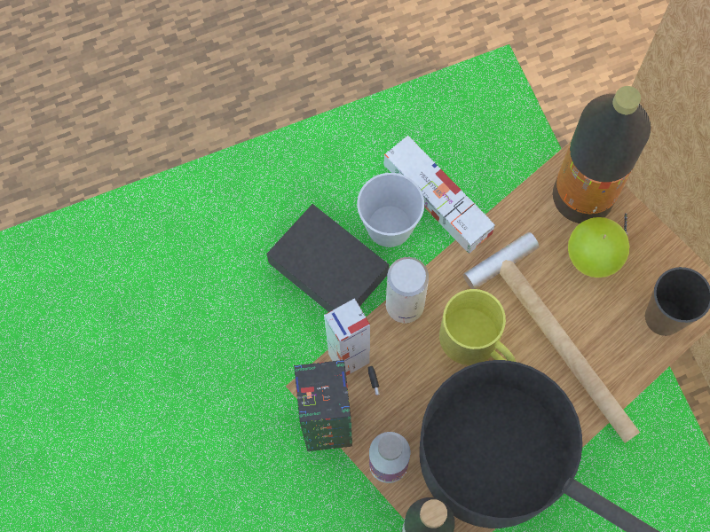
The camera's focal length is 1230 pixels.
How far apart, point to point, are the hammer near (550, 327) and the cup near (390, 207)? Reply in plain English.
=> approx 0.28 meters
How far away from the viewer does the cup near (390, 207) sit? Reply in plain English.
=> Close to 1.74 meters.
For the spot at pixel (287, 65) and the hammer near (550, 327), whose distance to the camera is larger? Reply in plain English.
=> That would be the spot at pixel (287, 65).
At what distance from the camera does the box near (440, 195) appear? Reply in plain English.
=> Approximately 1.70 meters.
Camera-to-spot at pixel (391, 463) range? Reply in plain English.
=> It's roughly 1.52 meters from the lens.
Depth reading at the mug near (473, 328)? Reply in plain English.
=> Its depth is about 1.68 meters.
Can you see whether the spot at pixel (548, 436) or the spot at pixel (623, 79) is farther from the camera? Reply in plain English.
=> The spot at pixel (623, 79) is farther.
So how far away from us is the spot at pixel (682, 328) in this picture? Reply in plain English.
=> Approximately 1.62 meters.
